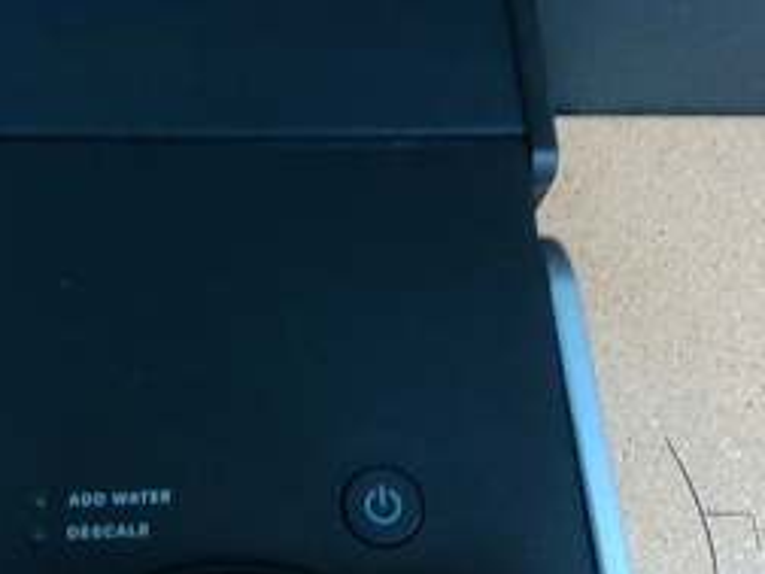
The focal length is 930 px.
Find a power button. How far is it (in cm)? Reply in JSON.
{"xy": [380, 496], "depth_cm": 13.8}
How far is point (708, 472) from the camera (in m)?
0.466
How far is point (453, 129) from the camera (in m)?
0.163
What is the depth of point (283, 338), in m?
0.147
